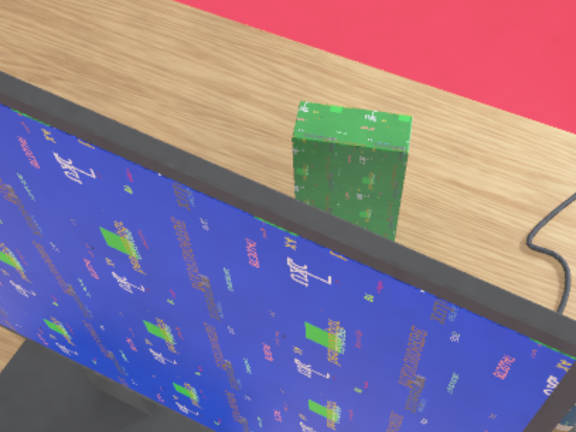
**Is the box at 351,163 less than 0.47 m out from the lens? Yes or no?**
no

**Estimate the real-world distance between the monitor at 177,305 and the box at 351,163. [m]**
approx. 0.283 m

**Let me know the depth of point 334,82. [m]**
approx. 0.902 m

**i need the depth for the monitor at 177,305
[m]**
approx. 0.389 m

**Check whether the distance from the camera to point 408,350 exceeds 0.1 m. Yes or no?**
yes

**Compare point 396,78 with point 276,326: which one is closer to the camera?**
point 276,326

